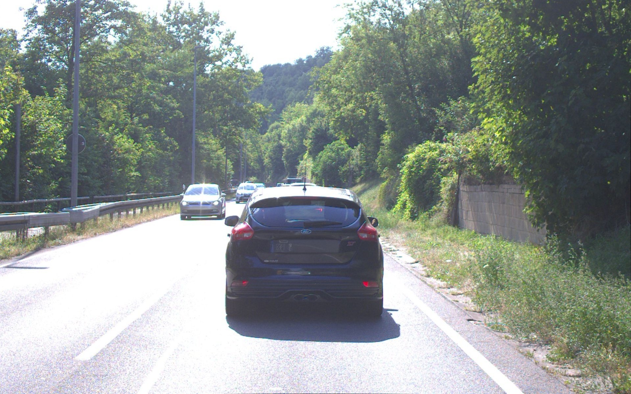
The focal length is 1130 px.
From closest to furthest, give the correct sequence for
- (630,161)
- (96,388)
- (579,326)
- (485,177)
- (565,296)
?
1. (96,388)
2. (579,326)
3. (565,296)
4. (630,161)
5. (485,177)

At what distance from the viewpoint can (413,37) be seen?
181ft

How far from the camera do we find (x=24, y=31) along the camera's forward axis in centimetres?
5898

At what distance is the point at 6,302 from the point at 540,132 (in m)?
9.11

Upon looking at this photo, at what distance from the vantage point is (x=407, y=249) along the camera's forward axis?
25.8 meters

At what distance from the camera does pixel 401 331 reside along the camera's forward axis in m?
11.6

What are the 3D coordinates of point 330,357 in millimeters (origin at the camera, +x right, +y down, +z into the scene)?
(152, 1421, 9805)

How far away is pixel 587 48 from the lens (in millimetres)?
17707

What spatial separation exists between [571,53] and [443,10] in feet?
129

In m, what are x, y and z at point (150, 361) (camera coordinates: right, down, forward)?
(-1.37, 1.40, 9.43)

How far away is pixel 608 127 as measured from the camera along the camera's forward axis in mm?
17659

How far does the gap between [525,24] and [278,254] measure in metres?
8.90

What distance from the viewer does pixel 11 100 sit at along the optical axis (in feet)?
123

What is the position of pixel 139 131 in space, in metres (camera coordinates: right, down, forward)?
(-10.90, -3.81, 70.47)

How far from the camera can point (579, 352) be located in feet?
32.5

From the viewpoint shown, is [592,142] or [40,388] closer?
[40,388]

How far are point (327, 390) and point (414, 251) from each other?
54.4 feet

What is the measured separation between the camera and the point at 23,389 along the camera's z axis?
26.8 feet

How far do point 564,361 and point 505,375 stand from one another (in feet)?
3.62

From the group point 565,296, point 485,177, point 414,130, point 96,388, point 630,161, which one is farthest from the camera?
point 414,130

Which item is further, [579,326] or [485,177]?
[485,177]

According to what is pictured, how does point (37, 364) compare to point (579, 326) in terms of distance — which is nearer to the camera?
point (37, 364)

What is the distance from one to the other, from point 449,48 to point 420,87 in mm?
3559
